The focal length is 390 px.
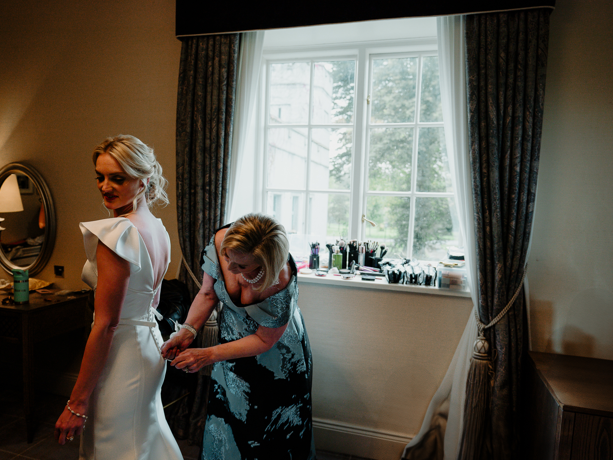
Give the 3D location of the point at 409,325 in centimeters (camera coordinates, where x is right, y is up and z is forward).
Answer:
(58, -53, 218)

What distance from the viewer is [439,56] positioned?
6.80 feet

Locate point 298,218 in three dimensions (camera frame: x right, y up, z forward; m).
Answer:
(-0.06, 0.08, 2.75)

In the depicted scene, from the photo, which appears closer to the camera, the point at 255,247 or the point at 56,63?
the point at 255,247

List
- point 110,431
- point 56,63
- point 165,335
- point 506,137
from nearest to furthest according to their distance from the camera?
point 110,431, point 506,137, point 165,335, point 56,63

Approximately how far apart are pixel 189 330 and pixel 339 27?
1877 mm

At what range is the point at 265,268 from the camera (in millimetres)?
1364

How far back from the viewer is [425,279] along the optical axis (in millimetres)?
2189

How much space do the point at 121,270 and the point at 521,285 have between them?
1782 millimetres

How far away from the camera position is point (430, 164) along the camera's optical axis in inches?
97.2

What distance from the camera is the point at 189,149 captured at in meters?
2.40

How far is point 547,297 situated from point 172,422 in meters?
2.31

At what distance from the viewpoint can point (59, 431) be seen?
4.04 feet

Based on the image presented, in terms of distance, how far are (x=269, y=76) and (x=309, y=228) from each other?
43.6 inches

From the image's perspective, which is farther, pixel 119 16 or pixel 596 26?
pixel 119 16

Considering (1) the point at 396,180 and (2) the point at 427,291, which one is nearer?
(2) the point at 427,291

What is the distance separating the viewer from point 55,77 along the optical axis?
9.31 ft

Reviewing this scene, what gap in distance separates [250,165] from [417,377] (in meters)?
1.73

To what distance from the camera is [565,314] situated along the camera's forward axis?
199cm

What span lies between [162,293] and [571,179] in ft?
7.47

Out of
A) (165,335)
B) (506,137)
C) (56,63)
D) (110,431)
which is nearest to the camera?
(110,431)

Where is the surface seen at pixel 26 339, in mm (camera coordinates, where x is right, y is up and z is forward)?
(-1675, -657, 2345)

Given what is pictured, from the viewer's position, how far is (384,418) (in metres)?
2.25
